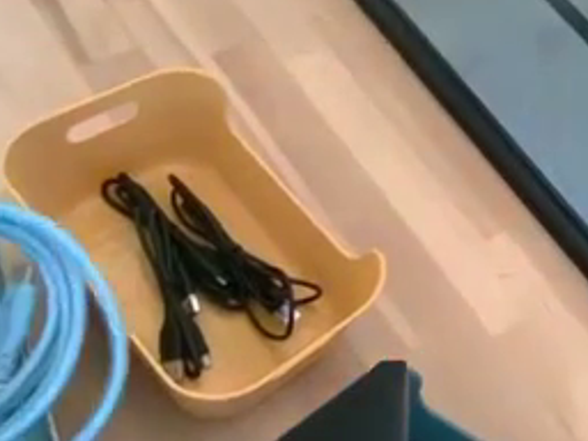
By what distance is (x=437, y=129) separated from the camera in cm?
61.2

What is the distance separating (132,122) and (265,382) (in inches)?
7.90

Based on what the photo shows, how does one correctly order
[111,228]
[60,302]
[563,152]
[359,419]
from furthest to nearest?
[563,152]
[111,228]
[60,302]
[359,419]

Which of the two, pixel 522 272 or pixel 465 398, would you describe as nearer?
pixel 465 398

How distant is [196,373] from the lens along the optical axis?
1.557 feet

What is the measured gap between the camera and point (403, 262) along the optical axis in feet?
1.77

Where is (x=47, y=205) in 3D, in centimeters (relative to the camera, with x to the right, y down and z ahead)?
(-15.0, -0.8, 51.3)

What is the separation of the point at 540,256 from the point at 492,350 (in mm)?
95

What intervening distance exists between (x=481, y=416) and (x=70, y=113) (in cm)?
31.7

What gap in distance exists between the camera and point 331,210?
55.7 cm

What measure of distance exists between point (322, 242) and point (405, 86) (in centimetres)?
20.5

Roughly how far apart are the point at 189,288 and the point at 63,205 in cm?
10.0

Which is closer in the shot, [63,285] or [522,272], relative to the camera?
[63,285]

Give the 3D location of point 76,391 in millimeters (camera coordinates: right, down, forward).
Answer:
(-123, 101, 468)

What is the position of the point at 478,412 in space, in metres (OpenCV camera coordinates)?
(0.124, 0.129, 0.482)

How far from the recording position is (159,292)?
505 millimetres

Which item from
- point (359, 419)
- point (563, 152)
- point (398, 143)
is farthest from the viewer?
point (563, 152)

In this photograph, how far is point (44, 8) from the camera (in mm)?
627

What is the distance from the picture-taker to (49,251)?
397mm

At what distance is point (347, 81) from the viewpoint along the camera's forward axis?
2.059ft

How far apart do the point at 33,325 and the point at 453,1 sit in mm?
1774

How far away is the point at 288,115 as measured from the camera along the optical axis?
601mm

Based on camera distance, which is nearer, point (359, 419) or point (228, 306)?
point (359, 419)
